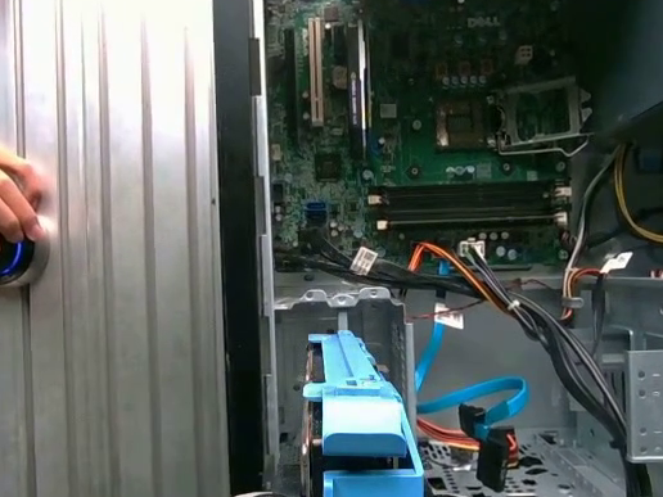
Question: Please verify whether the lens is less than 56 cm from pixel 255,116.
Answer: yes

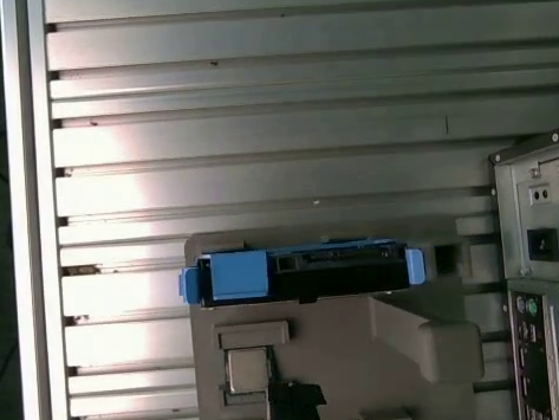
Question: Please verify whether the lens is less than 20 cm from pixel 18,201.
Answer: no

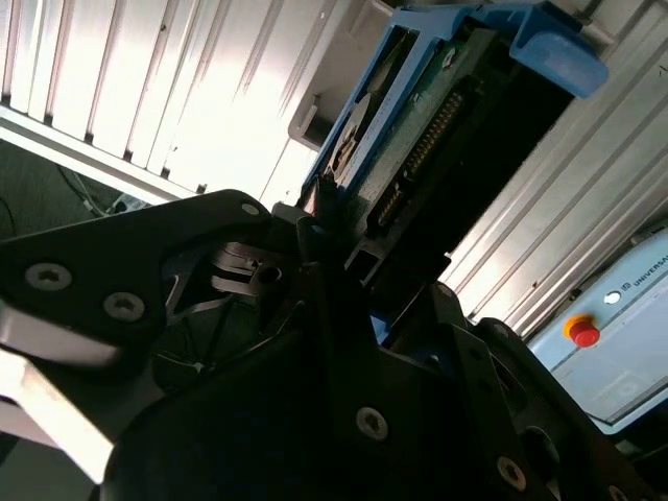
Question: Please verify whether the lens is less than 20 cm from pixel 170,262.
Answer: yes

